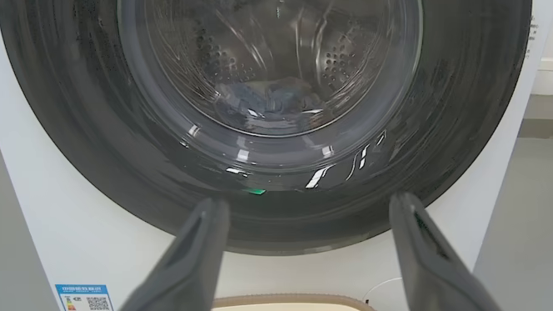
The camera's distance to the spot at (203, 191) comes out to 17.3 in.
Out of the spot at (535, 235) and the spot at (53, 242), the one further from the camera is the spot at (535, 235).
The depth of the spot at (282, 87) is 17.1 in.
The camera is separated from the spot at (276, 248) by 18.1 in.
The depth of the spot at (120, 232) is 19.5 in.
